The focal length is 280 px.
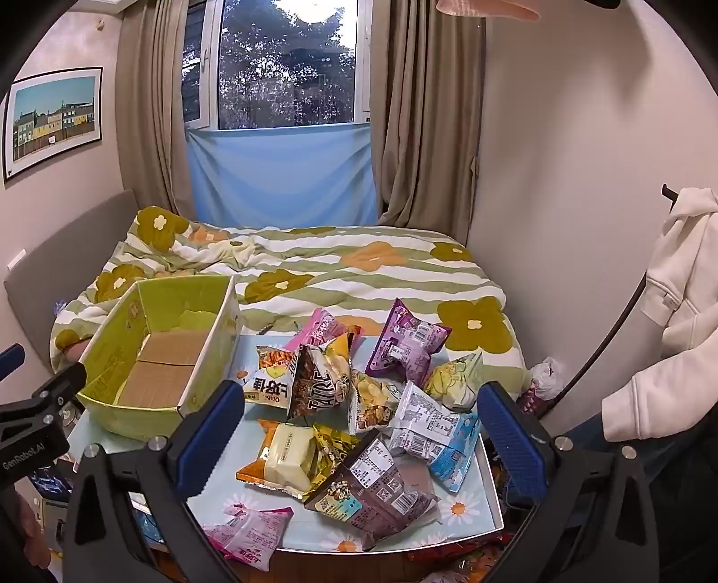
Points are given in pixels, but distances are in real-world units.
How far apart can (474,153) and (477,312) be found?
1.021m

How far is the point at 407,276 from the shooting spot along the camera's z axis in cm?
105.1

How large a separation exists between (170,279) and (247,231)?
1.016 metres

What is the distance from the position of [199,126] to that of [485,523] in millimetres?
2044

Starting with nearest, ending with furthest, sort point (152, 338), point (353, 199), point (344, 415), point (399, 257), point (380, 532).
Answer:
point (380, 532), point (344, 415), point (152, 338), point (399, 257), point (353, 199)

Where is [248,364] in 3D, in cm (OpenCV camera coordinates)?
(-20.5, 11.0, 47.2)

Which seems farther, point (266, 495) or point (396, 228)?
point (396, 228)

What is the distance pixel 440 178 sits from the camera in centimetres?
140.8

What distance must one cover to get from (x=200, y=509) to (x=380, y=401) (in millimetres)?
281

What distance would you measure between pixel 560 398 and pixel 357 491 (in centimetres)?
75.4

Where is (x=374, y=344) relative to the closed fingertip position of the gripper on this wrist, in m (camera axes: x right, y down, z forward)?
(0.027, 0.040, 0.401)

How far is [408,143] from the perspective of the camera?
1.228 m

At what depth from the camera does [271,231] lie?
4.337 feet

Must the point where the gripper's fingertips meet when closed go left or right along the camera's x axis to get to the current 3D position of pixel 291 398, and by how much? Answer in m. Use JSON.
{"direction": "left", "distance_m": 0.089}

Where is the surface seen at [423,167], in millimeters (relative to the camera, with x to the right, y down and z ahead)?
(355, -753, 1352)

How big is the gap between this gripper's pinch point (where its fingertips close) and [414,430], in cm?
23.2

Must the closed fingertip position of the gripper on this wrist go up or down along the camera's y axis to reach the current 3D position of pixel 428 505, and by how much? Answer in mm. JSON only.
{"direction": "down", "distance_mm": 184}

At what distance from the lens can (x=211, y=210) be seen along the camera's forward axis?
4.963ft

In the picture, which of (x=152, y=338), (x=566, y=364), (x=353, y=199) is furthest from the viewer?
(x=353, y=199)

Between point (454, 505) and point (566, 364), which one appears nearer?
point (454, 505)

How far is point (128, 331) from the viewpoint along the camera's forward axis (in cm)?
40.8

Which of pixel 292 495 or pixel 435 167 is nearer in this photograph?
pixel 292 495

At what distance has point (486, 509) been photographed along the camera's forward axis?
0.846ft

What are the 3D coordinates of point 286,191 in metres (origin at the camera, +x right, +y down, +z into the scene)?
(-0.439, -0.682, 1.520)

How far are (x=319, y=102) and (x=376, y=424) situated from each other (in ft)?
5.335

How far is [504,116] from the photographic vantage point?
37.73 inches

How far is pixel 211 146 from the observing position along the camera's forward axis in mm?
1303
